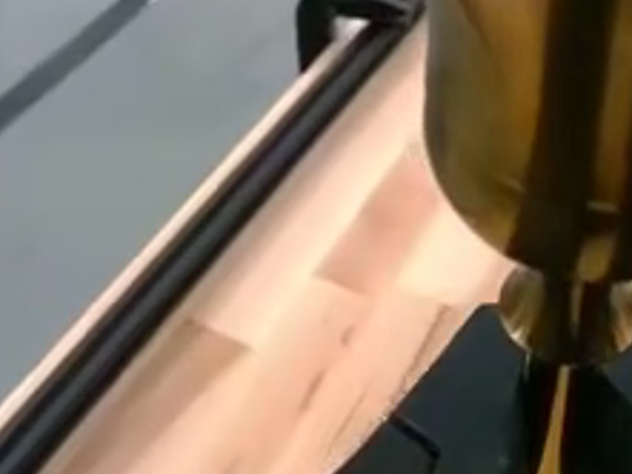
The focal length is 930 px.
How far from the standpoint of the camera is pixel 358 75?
0.647 metres

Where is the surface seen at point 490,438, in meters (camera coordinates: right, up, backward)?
(0.014, -0.016, -0.073)

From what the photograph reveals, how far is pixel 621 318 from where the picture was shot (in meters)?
0.084

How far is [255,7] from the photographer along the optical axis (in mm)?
2336

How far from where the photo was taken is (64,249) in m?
1.803

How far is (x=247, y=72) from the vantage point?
214.9 cm

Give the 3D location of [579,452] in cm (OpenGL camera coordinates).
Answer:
(2.6, -2.2, -9.1)

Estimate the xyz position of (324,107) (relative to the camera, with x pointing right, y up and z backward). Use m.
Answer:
(0.008, 0.087, -0.621)

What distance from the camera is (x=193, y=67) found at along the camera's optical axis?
85.29 inches

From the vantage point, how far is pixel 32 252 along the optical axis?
1.804m

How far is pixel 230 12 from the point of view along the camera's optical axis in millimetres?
2320

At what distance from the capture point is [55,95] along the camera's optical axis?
2124 millimetres
